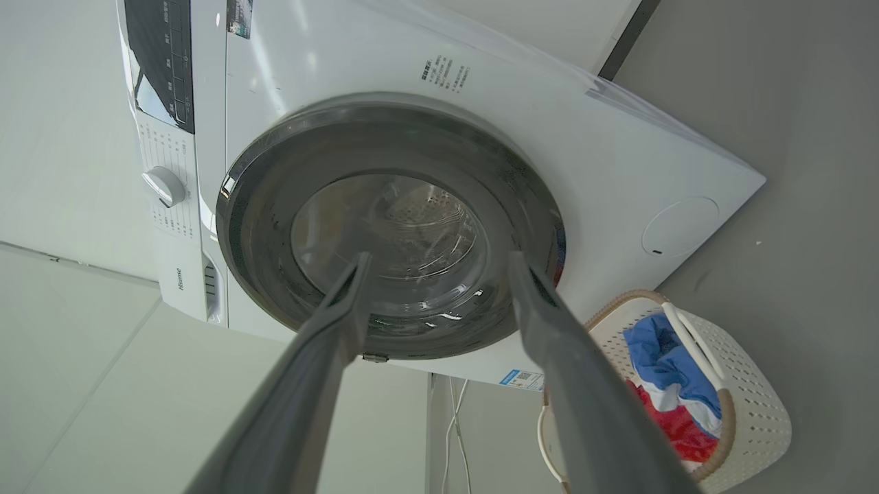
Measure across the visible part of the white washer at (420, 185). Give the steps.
Actual size ~ 81.3 cm
Edge pixels: (137, 127), (700, 244)
Apparent size = sqrt((700 - 137)**2 + (244 - 127)**2) = 575 px
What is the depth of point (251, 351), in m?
1.212
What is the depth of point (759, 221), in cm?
47.6
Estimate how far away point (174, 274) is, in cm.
59.3
